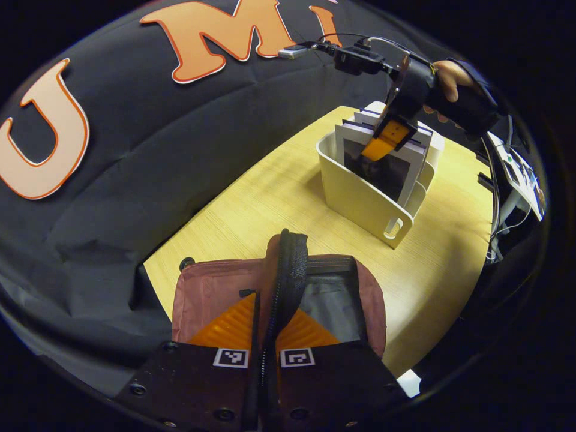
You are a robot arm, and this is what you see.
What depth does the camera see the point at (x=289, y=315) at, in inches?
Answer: 4.0 in
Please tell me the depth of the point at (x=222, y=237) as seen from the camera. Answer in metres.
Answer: 0.474 m
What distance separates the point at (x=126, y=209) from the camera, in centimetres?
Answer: 32.2 cm
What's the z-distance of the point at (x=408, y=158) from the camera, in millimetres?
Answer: 236 mm
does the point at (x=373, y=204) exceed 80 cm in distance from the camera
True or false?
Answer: false
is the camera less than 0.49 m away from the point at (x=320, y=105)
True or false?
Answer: false
